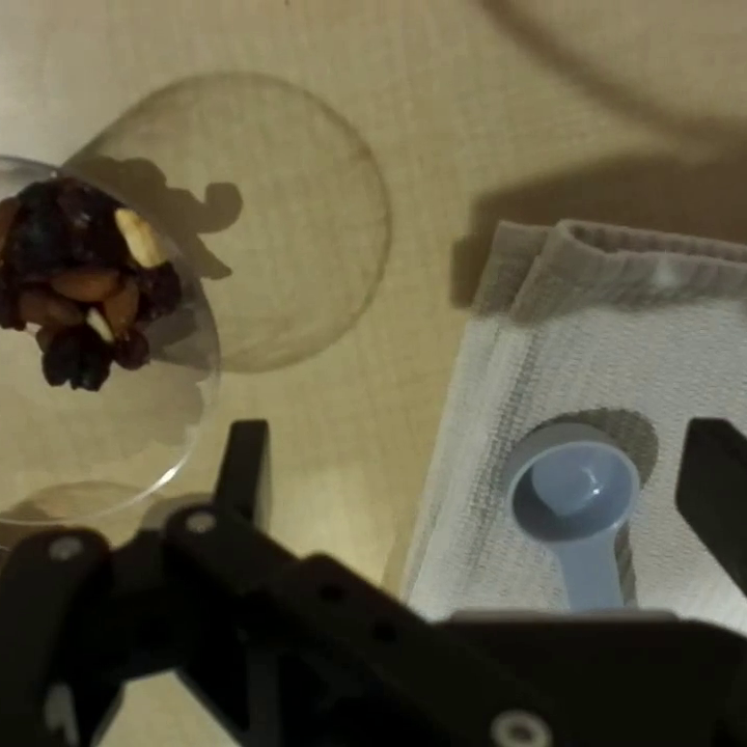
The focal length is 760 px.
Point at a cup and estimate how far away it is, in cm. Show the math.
Pixel: (570, 475)
Endpoints: (509, 508), (624, 524)
Span in the image = √((624 − 509)² + (524 − 508)²) = 116 px
Actual span ≈ 3.8 cm
Depth = focal length × actual span / span in the image = 760 × 3.8 / 116 = 24.9 cm
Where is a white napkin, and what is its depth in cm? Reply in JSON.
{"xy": [644, 330], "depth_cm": 23.7}
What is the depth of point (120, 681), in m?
0.114
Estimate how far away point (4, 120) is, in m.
0.213
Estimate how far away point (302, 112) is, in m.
0.218
